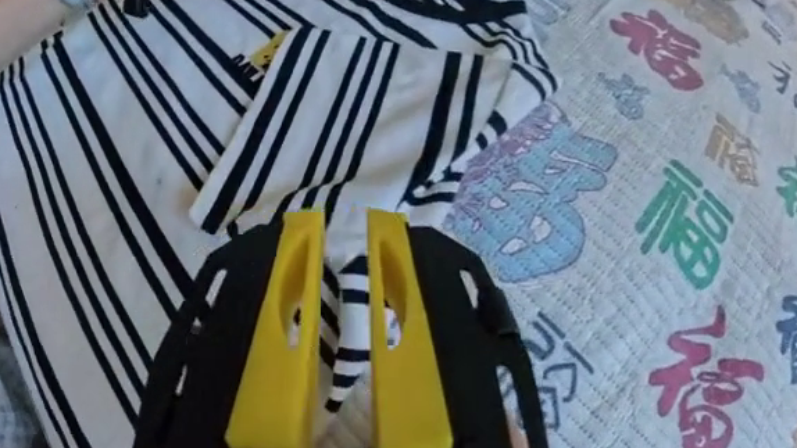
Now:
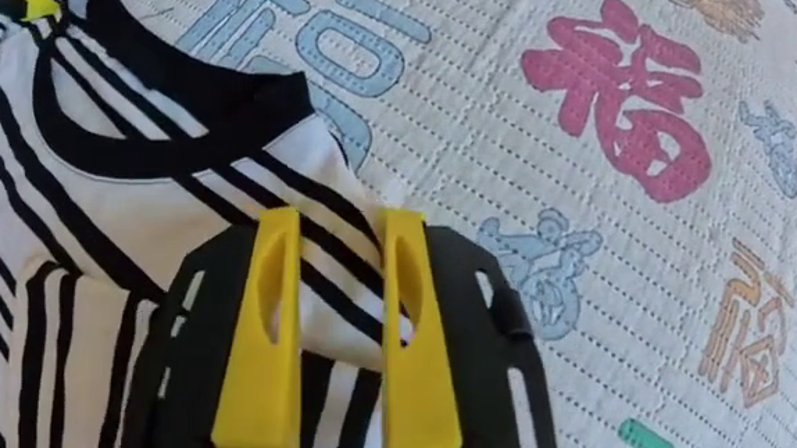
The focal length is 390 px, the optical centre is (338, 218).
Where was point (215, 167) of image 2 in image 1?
[484, 27]
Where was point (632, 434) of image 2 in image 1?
[679, 168]
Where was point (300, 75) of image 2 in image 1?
[522, 2]
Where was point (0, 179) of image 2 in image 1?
[333, 9]
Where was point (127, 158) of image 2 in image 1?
[434, 14]
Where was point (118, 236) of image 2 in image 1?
[434, 41]
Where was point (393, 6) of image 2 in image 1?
out of view
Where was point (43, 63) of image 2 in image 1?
out of view
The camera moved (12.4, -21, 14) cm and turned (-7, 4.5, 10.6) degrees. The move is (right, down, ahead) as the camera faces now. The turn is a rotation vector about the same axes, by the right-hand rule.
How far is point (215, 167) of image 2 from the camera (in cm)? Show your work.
Match in image 1: (484, 27)
Lens distortion: too large to triangulate
Estimated depth: about 16.4 cm
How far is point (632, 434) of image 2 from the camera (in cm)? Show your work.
Match in image 1: (679, 168)
Lens distortion: too large to triangulate
Estimated depth: about 11.9 cm
